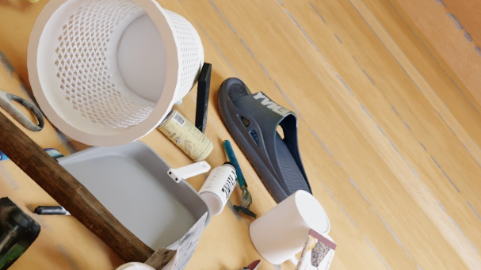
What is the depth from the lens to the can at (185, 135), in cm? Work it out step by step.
Opposite edges: (165, 117), (208, 156)
Real span across the line of sight ≈ 8.4 cm
Apparent span = sqrt((208 - 165)^2 + (156 - 117)^2) = 58 px
Focal length ≈ 730 px
Depth = focal length * real span / apparent span = 730 * 8.4 / 58 = 105.7 cm
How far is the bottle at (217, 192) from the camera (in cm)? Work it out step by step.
Opposite edges: (234, 167), (209, 211)
Real span across the line of sight ≈ 7.3 cm
Apparent span = sqrt((234 - 209)^2 + (211 - 167)^2) = 51 px
Depth = focal length * real span / apparent span = 730 * 7.3 / 51 = 104.5 cm
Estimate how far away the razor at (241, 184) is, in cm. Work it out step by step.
Opposite edges: (226, 140), (245, 216)
Real span across the line of sight ≈ 12.1 cm
Apparent span = sqrt((245 - 226)^2 + (216 - 140)^2) = 78 px
Depth = focal length * real span / apparent span = 730 * 12.1 / 78 = 113.2 cm
